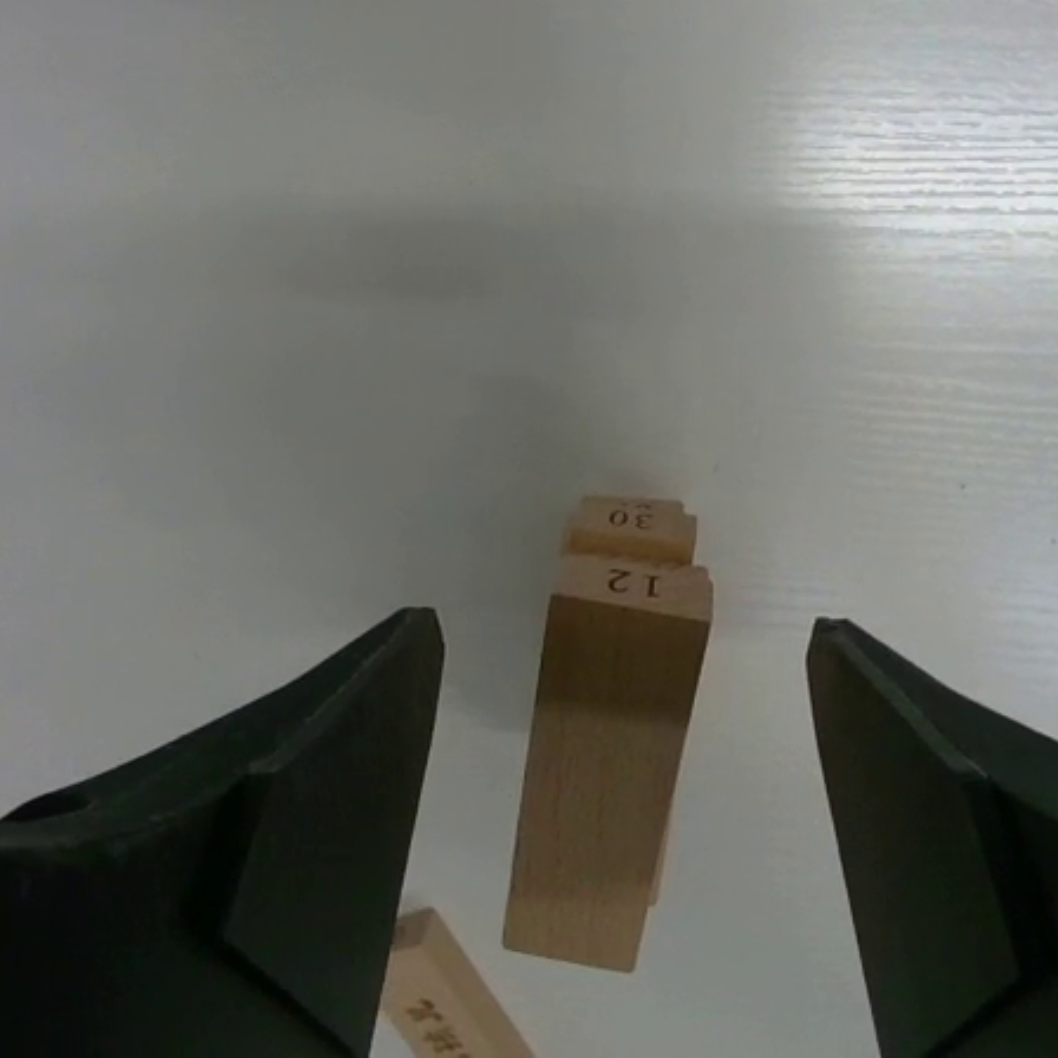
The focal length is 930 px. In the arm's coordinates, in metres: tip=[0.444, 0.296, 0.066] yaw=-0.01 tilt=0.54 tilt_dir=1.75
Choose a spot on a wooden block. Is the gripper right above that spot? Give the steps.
Wooden block: at (629, 622)
Going straight down, the gripper lands at: (615, 637)
Gap right in the image ≈ 0.002 m
Gap up in the image ≈ 0.004 m
Image right, in the arm's axes = (cos(yaw), sin(yaw)) = (cos(-0.01), sin(-0.01)) = (1.000, -0.010)
Image up, in the arm's axes = (-sin(yaw), cos(yaw)) = (0.010, 1.000)
Move = gap right × image right + gap up × image up = 0.002 × (1.000, -0.010) + 0.004 × (0.010, 1.000) = (0.002, 0.004) m
Target = tip + move = (0.444, 0.296) + (0.002, 0.004) = (0.446, 0.300) m
Distance to move = √(0.002² + 0.004²) = 0.004 m
Lined up (within 0.02 m)? 0.004 < 0.02, so yes
